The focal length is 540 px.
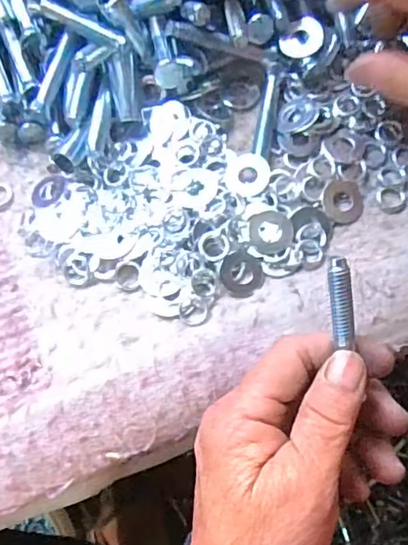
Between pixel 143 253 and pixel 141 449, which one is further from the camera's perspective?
pixel 143 253

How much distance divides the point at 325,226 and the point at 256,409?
11.4cm

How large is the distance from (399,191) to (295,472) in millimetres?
165

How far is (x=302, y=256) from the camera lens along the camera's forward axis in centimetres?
26.9

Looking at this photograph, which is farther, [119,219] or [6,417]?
[119,219]

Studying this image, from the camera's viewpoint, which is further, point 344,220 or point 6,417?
point 344,220

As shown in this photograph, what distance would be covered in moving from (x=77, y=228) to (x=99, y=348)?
6.4 cm

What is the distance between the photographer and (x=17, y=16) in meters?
0.296

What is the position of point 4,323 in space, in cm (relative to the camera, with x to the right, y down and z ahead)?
(-9.7, 2.6, 26.1)

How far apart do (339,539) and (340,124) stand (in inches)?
18.17

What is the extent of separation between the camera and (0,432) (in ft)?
0.751

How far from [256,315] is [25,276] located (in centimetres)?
11.6

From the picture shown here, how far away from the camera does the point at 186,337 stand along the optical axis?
24.8 cm

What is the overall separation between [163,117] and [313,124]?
77 millimetres

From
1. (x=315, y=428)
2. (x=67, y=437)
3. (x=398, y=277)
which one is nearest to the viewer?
(x=315, y=428)

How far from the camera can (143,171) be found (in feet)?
0.931

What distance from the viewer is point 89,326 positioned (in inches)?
10.13

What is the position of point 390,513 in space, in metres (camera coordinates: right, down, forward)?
(0.211, 0.271, 0.573)

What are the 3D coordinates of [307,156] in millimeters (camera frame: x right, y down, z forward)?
(53, -57, 289)

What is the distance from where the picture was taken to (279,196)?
0.278m

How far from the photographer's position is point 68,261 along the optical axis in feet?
0.884

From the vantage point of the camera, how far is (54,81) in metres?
0.291

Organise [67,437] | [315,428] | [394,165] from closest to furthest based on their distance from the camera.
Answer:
[315,428] → [67,437] → [394,165]
